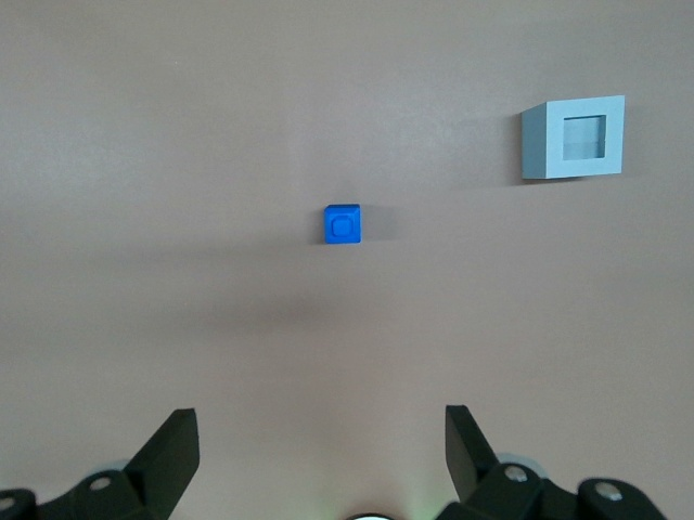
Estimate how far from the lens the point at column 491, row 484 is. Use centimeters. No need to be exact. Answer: Approximately 9 cm
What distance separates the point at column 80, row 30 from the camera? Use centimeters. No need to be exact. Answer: Approximately 56 cm
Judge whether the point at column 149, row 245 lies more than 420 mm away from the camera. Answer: Yes
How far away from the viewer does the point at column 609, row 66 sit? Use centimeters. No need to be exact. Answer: Approximately 55 cm
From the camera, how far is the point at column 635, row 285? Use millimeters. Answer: Approximately 610 mm
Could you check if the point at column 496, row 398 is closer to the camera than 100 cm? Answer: Yes
